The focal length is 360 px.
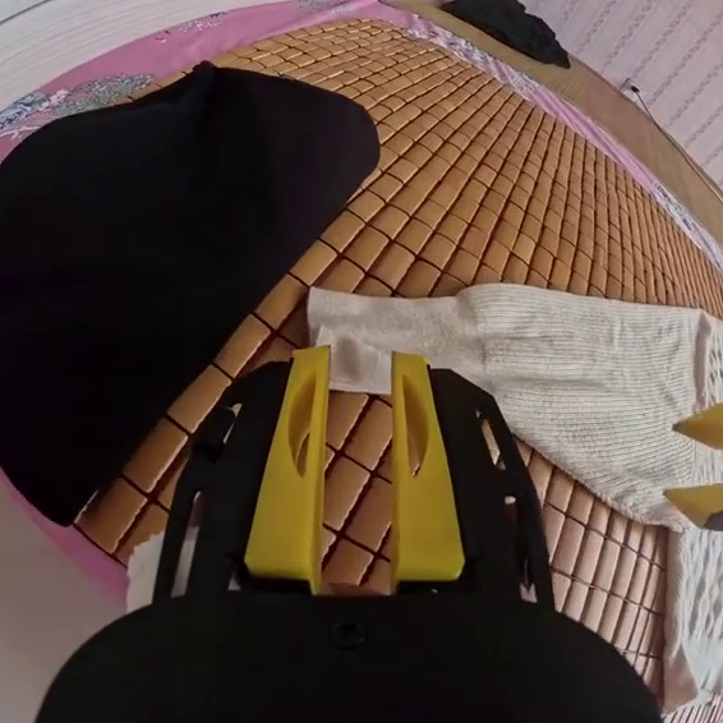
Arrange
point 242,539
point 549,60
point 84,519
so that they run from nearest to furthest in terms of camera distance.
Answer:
1. point 242,539
2. point 84,519
3. point 549,60

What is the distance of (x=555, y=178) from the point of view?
42.7cm

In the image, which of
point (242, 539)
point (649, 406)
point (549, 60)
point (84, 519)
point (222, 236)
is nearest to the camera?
point (242, 539)

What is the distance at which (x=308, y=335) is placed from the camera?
0.231m

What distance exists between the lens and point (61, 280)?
16.4 cm

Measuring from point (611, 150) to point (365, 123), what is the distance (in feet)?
2.287

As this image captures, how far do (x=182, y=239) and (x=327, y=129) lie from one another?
135 millimetres

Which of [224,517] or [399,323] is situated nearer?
[224,517]

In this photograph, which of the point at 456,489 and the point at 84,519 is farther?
the point at 84,519

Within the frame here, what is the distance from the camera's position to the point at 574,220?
1.277ft

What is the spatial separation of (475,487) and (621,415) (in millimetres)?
289

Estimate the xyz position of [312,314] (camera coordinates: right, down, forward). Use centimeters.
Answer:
(-3.2, -3.0, 23.1)

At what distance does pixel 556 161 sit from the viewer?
453 millimetres

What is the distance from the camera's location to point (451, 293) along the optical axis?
0.277 m

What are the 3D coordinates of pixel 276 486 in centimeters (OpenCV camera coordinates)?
(-1.9, 2.7, 7.5)

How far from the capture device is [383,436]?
21.8 cm

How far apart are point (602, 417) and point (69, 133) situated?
0.474m

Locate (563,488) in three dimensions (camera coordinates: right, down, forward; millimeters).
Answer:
(150, 95, 233)

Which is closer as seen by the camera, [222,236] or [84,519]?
[84,519]

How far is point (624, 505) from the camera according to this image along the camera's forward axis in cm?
24.0

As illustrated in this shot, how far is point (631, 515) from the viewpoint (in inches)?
9.40

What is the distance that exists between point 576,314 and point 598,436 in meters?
0.119

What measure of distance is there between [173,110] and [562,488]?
0.414m
